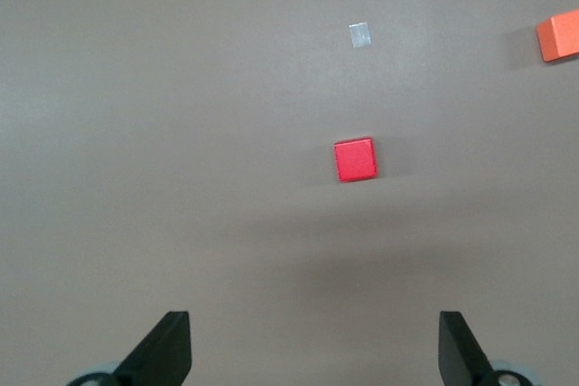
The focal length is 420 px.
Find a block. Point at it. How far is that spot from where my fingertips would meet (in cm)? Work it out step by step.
Where the fingertips would meet: pixel (316, 321), depth ≈ 16.4 cm
Block: pixel (570, 32), depth ≈ 51.0 cm
Ahead = object depth - fingertip depth = 51.0 - 16.4 = 34.6 cm
Right of the fingertips ≈ 28.8 cm
Down from the fingertips ≈ -22.0 cm
Distance = √(ahead² + right² + down²) = √(34.6² + 28.8² + (-22.0)²) = 50.1 cm
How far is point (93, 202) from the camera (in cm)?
61.0
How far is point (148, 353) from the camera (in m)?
0.120
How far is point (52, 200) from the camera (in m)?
0.613
